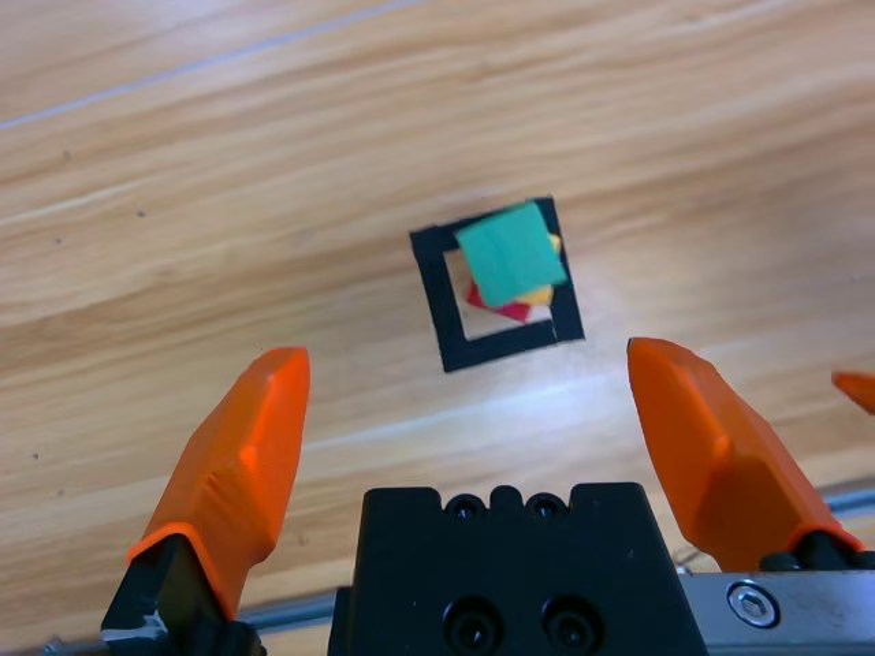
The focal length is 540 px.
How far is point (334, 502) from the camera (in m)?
0.399
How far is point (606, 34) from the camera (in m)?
0.358
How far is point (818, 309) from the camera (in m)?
0.363
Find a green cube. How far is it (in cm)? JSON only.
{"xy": [509, 249], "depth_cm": 29.1}
